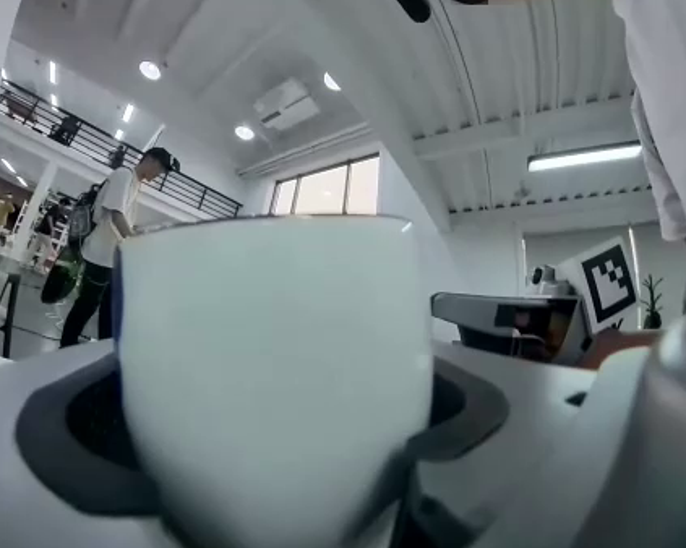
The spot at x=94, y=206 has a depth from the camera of 933 millimeters.
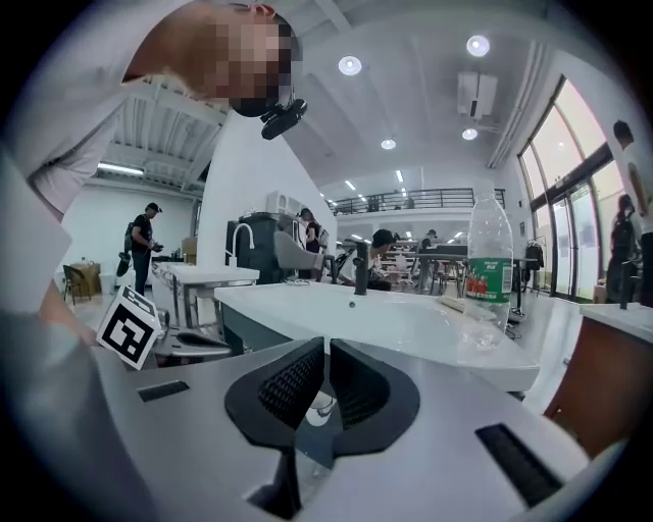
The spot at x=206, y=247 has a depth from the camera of 1238 millimeters.
